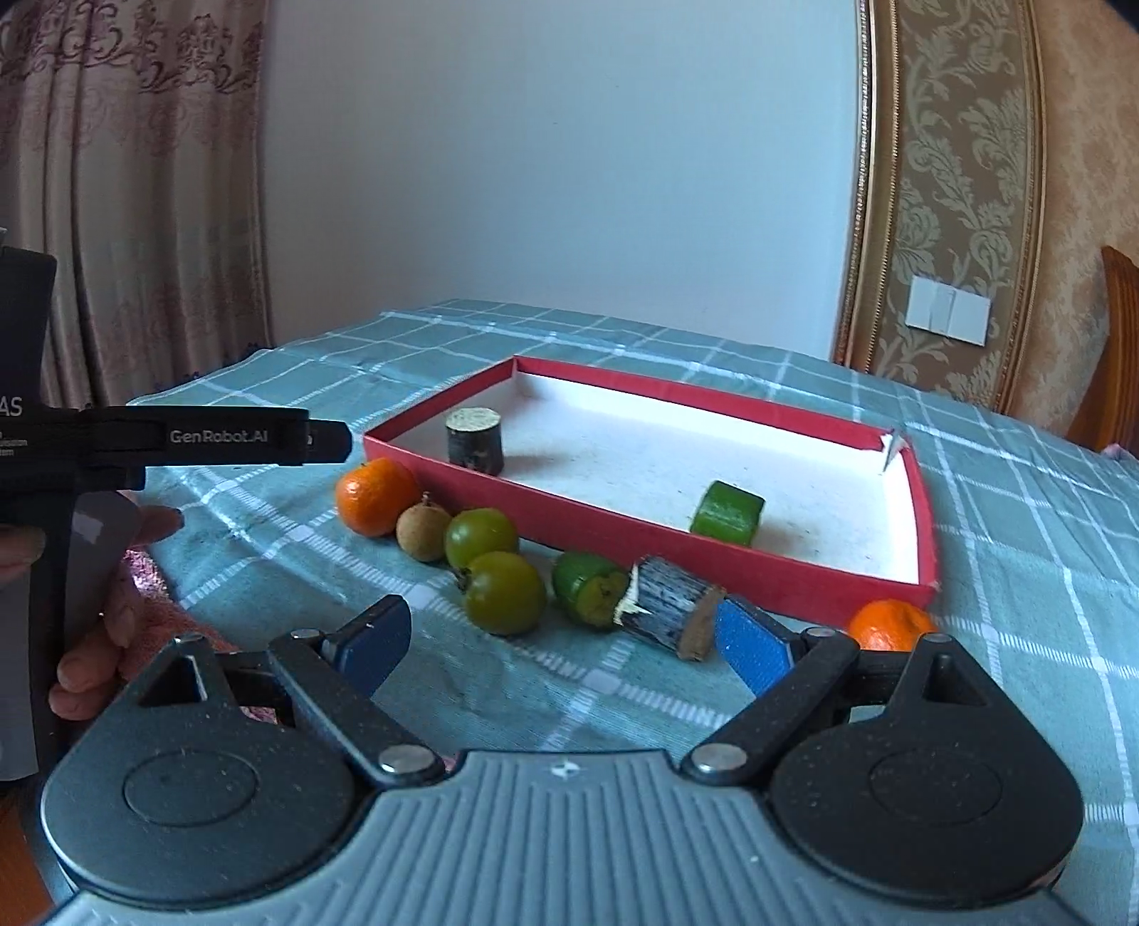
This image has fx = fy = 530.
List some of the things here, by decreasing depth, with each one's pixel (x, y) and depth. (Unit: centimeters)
- white light switch: [934, 306], 69.8 cm
- red and white box: [617, 466], 33.4 cm
- wood log piece: [474, 434], 29.7 cm
- green cucumber piece: [726, 513], 24.8 cm
- green tomato: [472, 533], 22.4 cm
- green cucumber piece: [589, 587], 20.2 cm
- green tomato: [505, 595], 19.6 cm
- wood log piece: [664, 605], 18.8 cm

